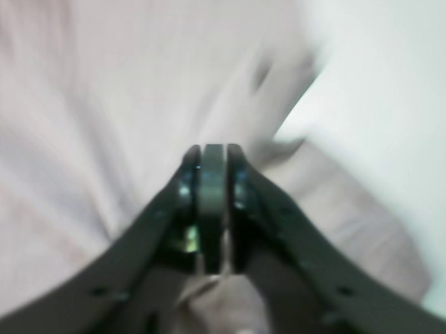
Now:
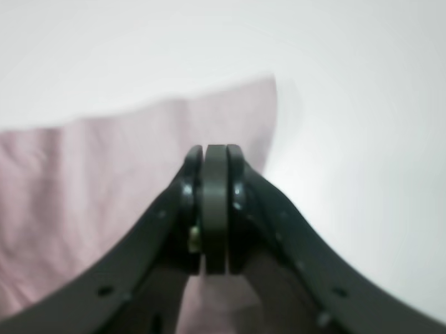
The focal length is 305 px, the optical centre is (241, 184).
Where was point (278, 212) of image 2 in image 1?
on the gripper
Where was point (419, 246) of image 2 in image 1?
out of view
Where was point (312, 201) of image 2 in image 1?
out of view
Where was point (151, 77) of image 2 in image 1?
out of view
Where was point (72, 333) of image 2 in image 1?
on the gripper
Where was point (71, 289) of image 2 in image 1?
on the gripper
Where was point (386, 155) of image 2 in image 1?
out of view
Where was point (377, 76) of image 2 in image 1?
out of view
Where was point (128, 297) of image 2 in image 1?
on the gripper
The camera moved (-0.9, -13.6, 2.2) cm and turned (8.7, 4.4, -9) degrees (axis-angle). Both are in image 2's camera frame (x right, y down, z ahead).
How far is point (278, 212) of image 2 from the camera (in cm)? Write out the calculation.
Match in image 1: it moves with the camera, so can't triangulate
Estimated depth ≈ 8.3 cm
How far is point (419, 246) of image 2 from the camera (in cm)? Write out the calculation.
Match in image 1: out of view, so can't triangulate
Estimated depth ≈ 17.2 cm
